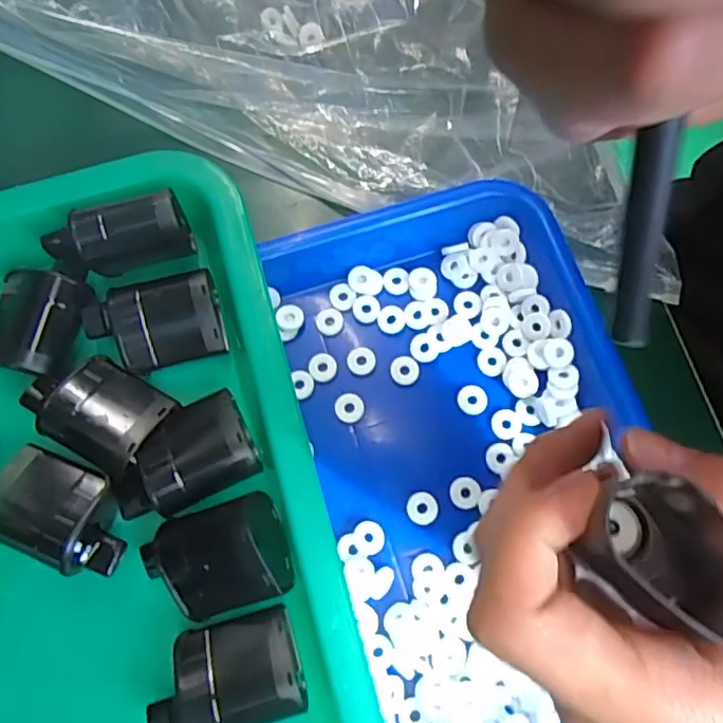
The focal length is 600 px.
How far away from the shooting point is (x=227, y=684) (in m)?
0.218

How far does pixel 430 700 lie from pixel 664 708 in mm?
144

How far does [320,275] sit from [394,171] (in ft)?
0.216

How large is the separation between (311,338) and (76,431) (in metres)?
0.111

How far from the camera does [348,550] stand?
0.878 ft

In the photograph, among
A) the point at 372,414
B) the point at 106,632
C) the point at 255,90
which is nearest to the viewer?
the point at 106,632

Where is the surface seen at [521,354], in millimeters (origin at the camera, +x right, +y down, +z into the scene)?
(77, -3, 290)

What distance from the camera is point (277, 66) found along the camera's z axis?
323 millimetres

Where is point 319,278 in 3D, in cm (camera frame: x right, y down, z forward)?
(-2.1, -4.2, 30.5)

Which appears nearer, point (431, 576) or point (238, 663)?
point (238, 663)

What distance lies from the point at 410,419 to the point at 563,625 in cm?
16.1

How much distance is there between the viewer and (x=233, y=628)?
0.227m

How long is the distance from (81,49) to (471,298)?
0.747 ft

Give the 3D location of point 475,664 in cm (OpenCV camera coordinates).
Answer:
(4.7, 12.5, 25.0)

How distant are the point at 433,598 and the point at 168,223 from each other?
193mm

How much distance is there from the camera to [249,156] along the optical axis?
12.94 inches

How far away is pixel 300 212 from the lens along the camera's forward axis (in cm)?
32.6

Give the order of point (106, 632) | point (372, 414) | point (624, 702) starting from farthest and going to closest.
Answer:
point (372, 414)
point (106, 632)
point (624, 702)

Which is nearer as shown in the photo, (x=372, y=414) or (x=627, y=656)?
(x=627, y=656)

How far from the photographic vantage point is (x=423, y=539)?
0.880ft

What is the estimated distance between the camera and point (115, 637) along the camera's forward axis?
0.240m

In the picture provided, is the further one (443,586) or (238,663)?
(443,586)

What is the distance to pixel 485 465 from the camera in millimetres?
276
